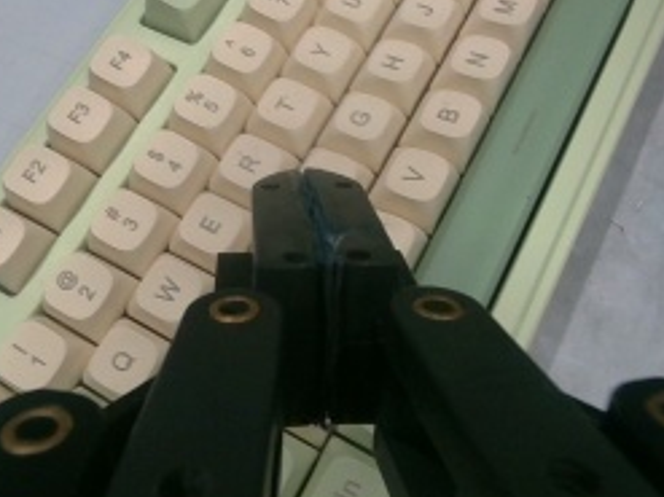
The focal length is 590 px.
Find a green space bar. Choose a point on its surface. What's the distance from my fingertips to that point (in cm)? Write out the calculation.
Where the fingertips would meet: at (297, 233), depth ≈ 10.8 cm
Green space bar: at (482, 224), depth ≈ 13.3 cm
Ahead = object depth − fingertip depth = 13.3 − 10.8 = 2.5 cm
Right of the fingertips ≈ 4.3 cm
Down from the fingertips ≈ -0.3 cm
Distance = √(ahead² + right² + down²) = √(2.5² + 4.3² + (-0.3)²) = 5.0 cm
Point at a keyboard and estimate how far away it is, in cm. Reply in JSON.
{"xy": [420, 63], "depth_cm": 15.0}
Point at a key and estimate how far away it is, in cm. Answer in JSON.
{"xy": [4, 243], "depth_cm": 14.0}
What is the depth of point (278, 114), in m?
0.149
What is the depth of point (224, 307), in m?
0.079
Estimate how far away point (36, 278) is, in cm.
14.6
